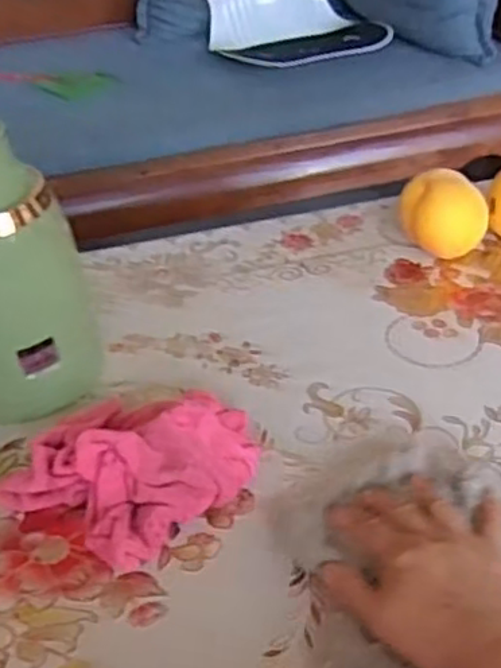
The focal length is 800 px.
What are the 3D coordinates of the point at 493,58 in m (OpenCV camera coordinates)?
(0.457, -0.514, 1.539)

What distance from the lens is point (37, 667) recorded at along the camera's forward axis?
0.47 m

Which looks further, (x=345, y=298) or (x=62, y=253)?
(x=345, y=298)

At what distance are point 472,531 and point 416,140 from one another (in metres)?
1.20

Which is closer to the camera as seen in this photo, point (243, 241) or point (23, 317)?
point (23, 317)

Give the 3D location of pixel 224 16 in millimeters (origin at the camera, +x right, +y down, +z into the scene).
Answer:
(-57, -681, 1776)

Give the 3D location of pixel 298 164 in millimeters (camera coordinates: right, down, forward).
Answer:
(91, -319, 1541)

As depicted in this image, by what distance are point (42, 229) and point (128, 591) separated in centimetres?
28.0

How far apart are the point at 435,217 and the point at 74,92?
1.05m

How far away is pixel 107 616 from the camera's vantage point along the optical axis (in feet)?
1.62

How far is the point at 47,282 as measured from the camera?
0.63m

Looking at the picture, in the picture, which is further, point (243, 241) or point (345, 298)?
point (243, 241)

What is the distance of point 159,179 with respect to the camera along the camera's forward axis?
1487 millimetres

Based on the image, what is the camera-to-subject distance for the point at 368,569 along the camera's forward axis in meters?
0.48

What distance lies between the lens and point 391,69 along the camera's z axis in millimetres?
1585

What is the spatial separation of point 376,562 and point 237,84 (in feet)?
4.37

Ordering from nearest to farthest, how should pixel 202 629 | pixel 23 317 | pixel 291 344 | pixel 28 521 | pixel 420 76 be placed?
pixel 202 629
pixel 28 521
pixel 23 317
pixel 291 344
pixel 420 76

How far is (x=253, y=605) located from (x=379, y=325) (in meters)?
0.32

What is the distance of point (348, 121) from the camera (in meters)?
1.56

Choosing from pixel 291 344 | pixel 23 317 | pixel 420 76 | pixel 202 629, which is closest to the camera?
pixel 202 629

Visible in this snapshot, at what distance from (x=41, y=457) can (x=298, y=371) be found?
0.23 meters

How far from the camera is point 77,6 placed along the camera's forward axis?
1.90m

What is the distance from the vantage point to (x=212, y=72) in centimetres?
168.1
